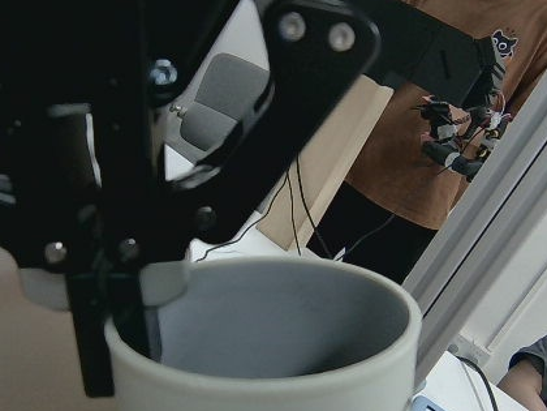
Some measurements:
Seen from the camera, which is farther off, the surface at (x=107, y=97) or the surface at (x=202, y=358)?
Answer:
The surface at (x=202, y=358)
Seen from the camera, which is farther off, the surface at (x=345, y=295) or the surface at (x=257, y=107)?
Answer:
The surface at (x=345, y=295)
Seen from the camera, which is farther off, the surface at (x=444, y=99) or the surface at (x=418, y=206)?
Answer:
The surface at (x=418, y=206)
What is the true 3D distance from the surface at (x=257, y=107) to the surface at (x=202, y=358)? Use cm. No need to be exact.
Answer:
~9 cm
